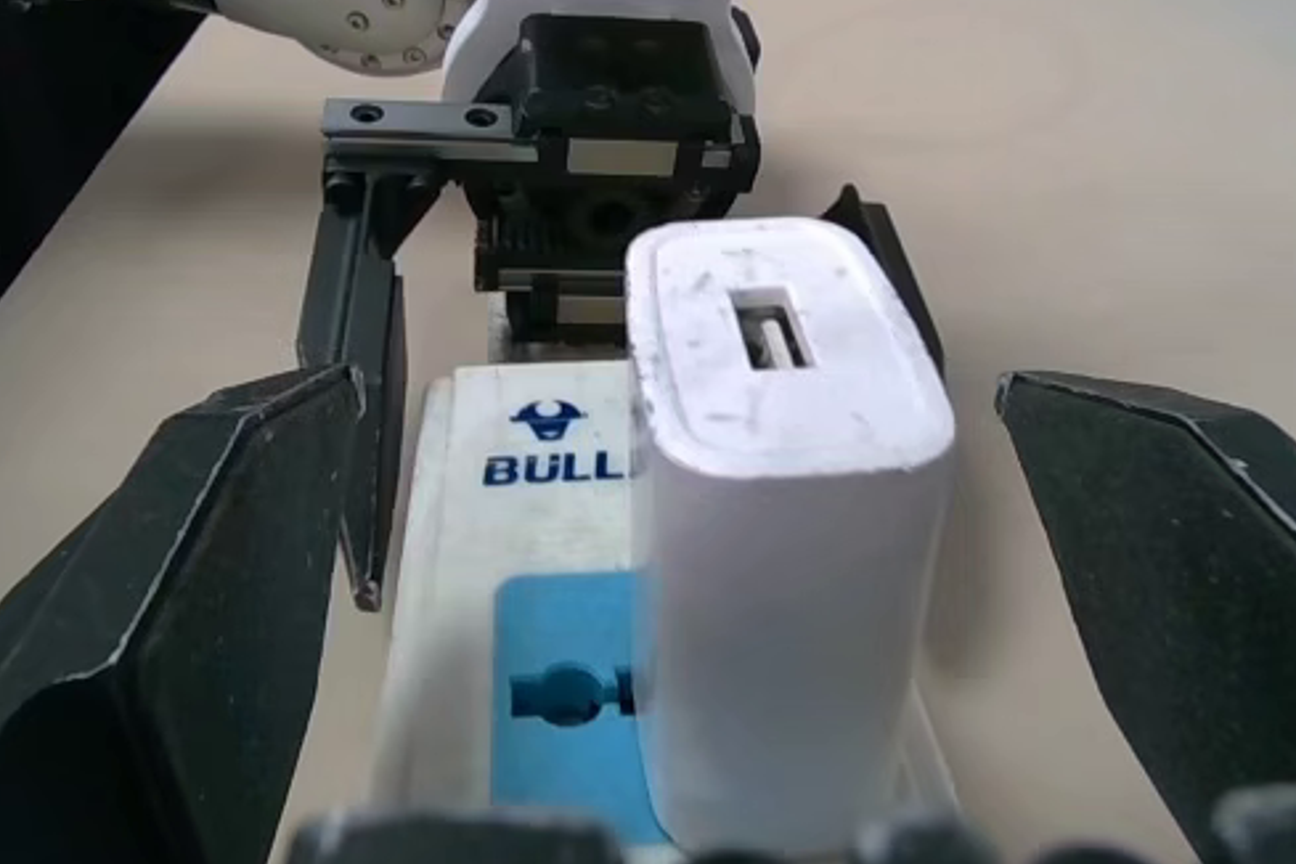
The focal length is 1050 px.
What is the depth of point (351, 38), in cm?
26.1
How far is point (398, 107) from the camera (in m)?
0.176
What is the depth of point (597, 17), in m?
0.191
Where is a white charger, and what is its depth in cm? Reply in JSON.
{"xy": [793, 428], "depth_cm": 7.9}
